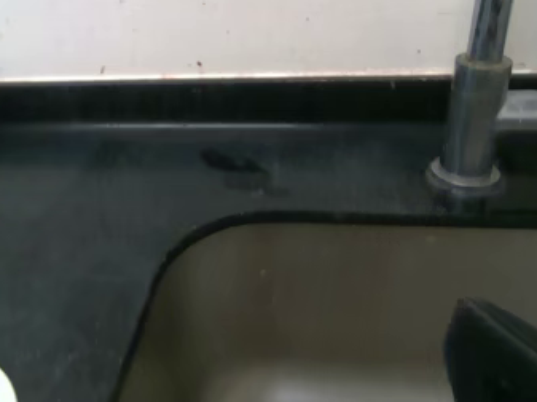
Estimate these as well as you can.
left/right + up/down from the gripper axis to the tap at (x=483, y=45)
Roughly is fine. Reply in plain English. The alignment correction needed for the tap at (x=483, y=45) in the gripper's own frame is 19 centimetres to the right and 4 centimetres down.
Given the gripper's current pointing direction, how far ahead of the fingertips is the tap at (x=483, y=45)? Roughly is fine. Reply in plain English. Along where the gripper points, the separation between its tips and the tap at (x=483, y=45) is 27 centimetres.
